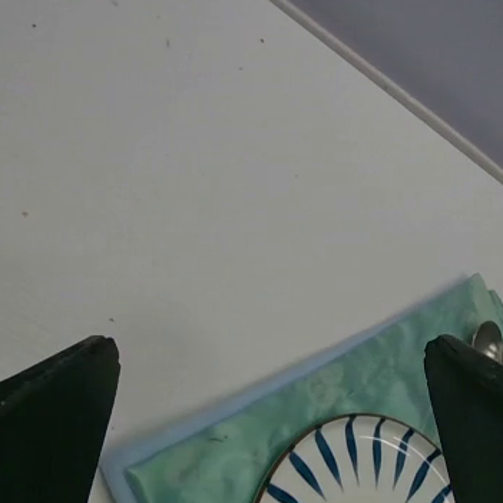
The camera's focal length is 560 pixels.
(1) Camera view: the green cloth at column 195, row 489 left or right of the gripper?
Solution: Left.
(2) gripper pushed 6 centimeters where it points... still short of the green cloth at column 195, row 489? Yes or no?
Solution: No.
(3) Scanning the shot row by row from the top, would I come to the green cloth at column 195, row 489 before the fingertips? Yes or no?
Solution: No.
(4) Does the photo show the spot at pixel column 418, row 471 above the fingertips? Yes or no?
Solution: No.
